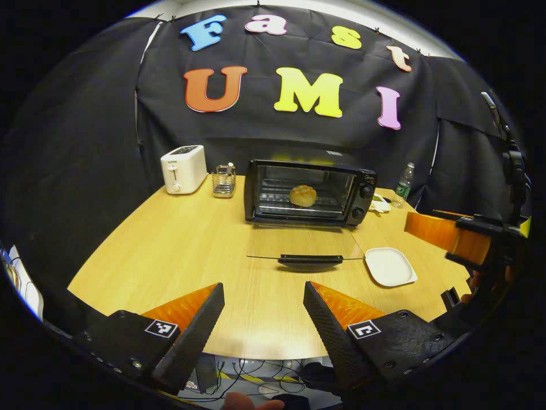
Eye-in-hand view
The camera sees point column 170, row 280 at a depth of 11.3 inches.
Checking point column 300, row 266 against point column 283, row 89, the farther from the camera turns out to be point column 283, row 89.
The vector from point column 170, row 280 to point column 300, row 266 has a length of 10.3 inches.
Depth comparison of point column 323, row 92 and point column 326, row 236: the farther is point column 323, row 92.
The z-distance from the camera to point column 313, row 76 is 25.2 inches.
